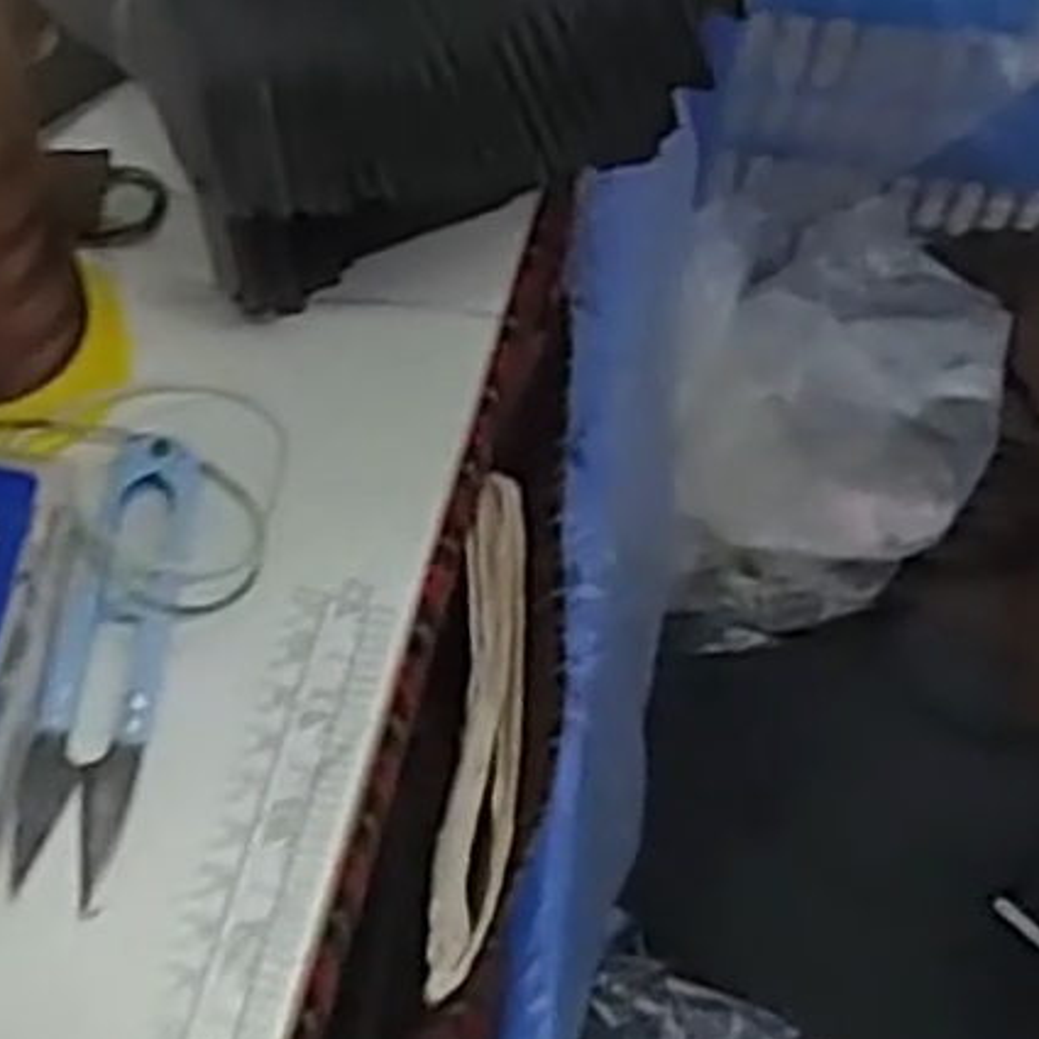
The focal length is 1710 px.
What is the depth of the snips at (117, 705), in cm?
35.5
